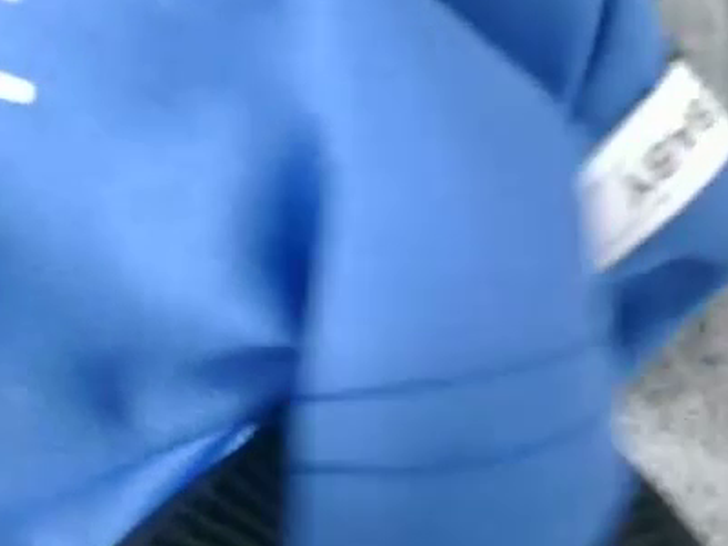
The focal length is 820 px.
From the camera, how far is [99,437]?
0.401ft

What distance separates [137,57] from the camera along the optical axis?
4.00 inches

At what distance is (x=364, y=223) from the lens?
9.1 centimetres

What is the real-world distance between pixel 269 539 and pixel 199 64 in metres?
0.056

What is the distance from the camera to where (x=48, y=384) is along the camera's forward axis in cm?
11.9

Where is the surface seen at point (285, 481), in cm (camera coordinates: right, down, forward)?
(-1.0, 2.6, 10.5)

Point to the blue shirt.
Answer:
(183, 170)

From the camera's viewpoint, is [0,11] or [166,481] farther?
[166,481]

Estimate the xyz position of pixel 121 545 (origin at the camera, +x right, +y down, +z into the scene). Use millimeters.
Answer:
(-25, 29, 91)

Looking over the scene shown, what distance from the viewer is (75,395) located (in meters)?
0.120

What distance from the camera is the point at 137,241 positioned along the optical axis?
0.352ft

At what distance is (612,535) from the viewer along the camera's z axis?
0.092 m

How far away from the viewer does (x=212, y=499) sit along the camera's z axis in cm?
10.0

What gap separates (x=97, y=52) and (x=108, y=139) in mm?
10
